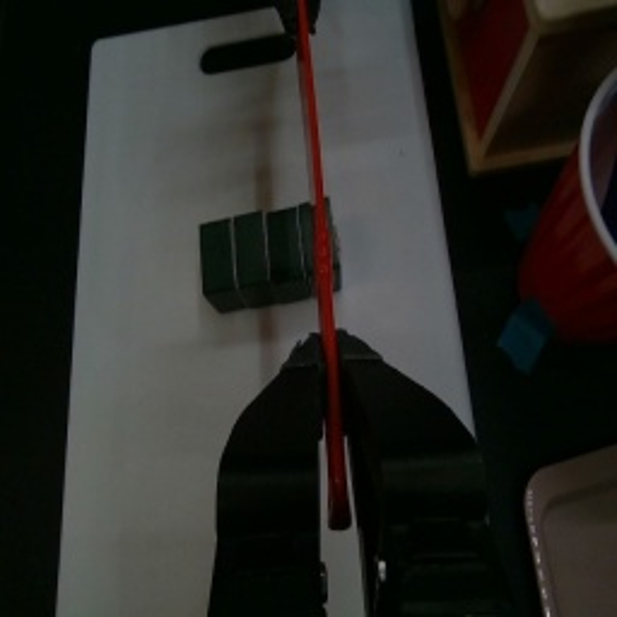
<question>For my depth test, please say which of the surface at (104, 557) and the surface at (95, 254) is the farther object.</question>
<answer>surface at (95, 254)</answer>
<question>What's the z-distance of the surface at (410, 186) from the camera in millimetres? No need to be exact. Digits only.</question>
<answer>269</answer>
<question>what is distance between the surface at (589, 418) and the surface at (104, 557)
[millimetres] No need to be exact. Digits only.</question>
<answer>312</answer>
<question>i need the depth for the surface at (589, 418)
[millimetres] No need to be exact. Digits only.</question>
<answer>232</answer>
<question>Measure how far the surface at (95, 254) and the surface at (295, 316) are from each other. [millimetres] No need to be exact. Digits only.</question>
<answer>156</answer>
<question>I'd like the distance from the camera to the surface at (201, 507). [millimetres] No need to be exact. Digits only.</question>
<answer>239</answer>
<question>depth of the surface at (222, 263)
[millimetres] No need to be exact. Digits only.</question>
<answer>233</answer>
